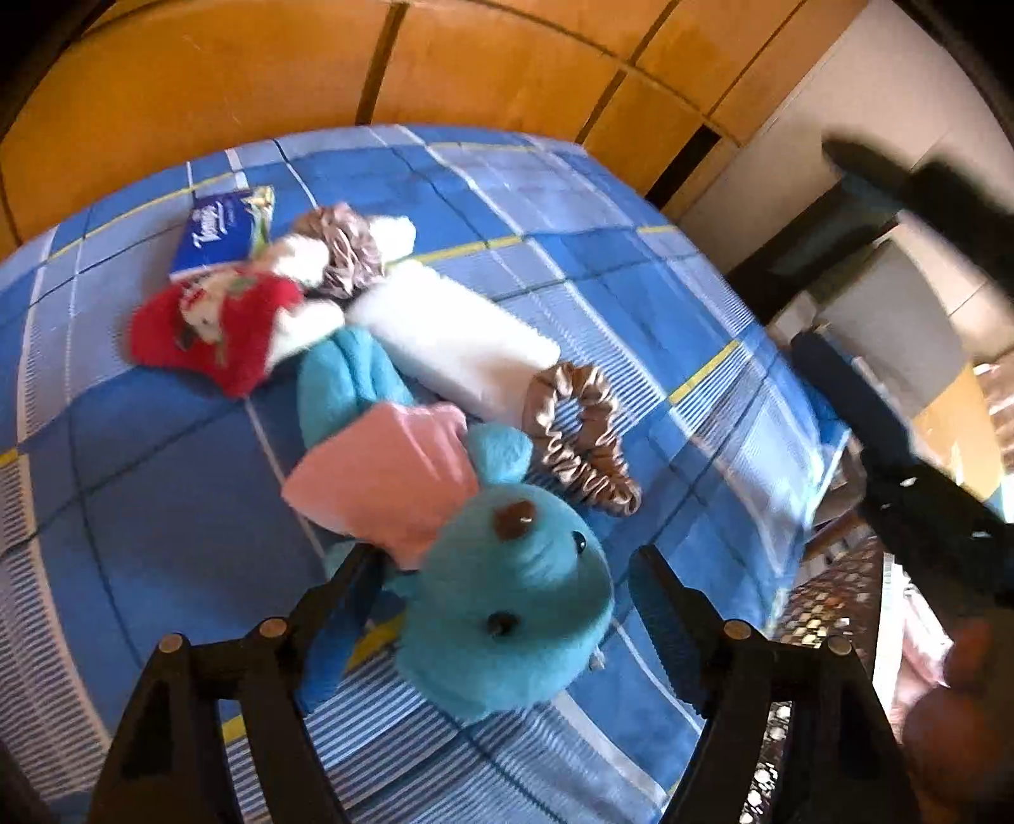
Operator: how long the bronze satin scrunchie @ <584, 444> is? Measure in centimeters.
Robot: Around 7.3 cm, longest side.
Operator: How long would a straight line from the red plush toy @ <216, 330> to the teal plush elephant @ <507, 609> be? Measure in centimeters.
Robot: About 14.7 cm, straight-line.
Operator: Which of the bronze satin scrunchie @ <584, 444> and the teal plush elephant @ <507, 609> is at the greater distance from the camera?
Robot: The bronze satin scrunchie is more distant.
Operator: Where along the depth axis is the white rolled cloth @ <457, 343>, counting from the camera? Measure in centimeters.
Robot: It's about 17.7 cm away.
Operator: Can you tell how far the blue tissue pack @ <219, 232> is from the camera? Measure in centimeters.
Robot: It's about 13.9 cm away.
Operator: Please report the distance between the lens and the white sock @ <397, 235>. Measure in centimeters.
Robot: 18.7 cm from the camera.
